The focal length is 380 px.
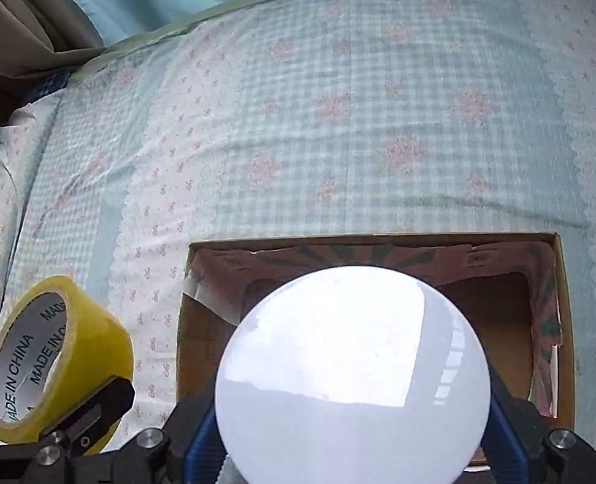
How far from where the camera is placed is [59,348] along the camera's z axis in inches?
7.76

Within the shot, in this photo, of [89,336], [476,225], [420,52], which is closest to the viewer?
[89,336]

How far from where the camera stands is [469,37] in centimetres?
41.8

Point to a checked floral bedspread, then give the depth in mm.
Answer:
(352,123), 434 mm

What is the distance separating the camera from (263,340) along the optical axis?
0.087m

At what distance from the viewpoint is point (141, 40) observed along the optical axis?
2.286ft

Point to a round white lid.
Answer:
[352, 405]

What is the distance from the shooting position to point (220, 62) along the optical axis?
565 millimetres

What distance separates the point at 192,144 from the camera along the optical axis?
52.2 centimetres

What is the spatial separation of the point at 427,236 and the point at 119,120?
1.972 feet

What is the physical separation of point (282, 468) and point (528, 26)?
0.578 metres

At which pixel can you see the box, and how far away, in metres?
(567, 325), 0.209 metres

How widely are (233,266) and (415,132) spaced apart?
0.248m

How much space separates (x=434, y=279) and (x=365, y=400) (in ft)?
0.909

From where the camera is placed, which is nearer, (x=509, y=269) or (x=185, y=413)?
(x=185, y=413)

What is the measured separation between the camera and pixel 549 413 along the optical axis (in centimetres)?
21.2

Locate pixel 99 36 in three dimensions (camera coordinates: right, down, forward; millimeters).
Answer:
(-648, -648, 937)

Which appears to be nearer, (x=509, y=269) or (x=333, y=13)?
(x=509, y=269)

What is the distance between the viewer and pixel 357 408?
7.3 cm

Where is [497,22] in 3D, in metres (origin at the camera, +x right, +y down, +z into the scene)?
(0.266, -0.319, 0.410)
